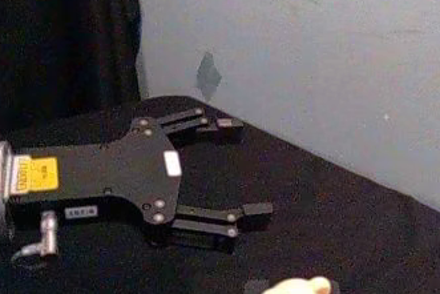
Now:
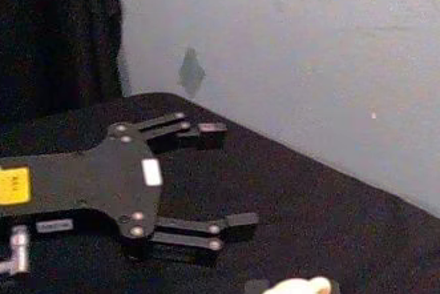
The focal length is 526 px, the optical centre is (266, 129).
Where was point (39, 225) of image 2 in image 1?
[67, 211]
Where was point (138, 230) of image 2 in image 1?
[160, 217]
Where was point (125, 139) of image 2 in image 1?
[147, 132]
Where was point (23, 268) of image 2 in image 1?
[52, 249]
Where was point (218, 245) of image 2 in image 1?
[235, 232]
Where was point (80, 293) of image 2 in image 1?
[100, 282]
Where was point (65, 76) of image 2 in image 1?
[85, 78]
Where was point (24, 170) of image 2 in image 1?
[53, 160]
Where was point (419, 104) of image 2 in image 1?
[429, 105]
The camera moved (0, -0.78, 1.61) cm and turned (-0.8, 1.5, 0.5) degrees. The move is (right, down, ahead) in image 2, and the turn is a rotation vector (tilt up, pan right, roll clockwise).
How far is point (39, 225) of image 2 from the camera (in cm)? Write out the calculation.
In image 1: (67, 211)
Lens distortion: small
With the camera's turn undone = (67, 211) rotated by (0.8, -1.5, -0.5) degrees = (52, 206)
Disparity in y = 206 − 225 = -19 px
Pixels from centre = 206 − 129 = 77 px
Depth = (focal length × move down − pixels from centre × move ahead) / disparity = (526 × (-0.78) − 77 × 1.61) / (-19) = (-410.28 − 123.97) / (-19) = -534.25 / (-19) = 28.1 cm
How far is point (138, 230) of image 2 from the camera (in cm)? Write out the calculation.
In image 1: (160, 217)
Lens distortion: small
With the camera's turn undone = (160, 217) rotated by (0.8, -1.5, -0.5) degrees = (147, 211)
Disparity in y = 211 − 230 = -19 px
Pixels from centre = 211 − 129 = 82 px
Depth = (focal length × move down − pixels from centre × move ahead) / disparity = (526 × (-0.78) − 82 × 1.61) / (-19) = (-410.28 − 132.02) / (-19) = -542.3 / (-19) = 28.5 cm
